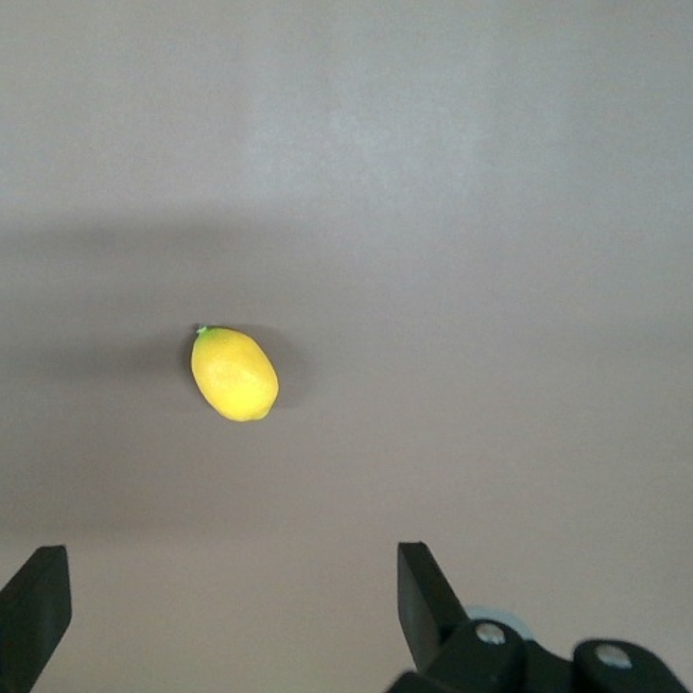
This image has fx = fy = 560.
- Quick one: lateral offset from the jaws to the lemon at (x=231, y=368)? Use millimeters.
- 19 millimeters left
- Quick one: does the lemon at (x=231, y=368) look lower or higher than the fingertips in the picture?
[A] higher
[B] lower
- A
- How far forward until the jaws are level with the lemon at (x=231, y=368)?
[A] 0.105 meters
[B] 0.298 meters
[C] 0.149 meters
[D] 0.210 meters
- B
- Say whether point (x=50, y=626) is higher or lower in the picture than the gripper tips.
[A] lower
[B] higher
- A
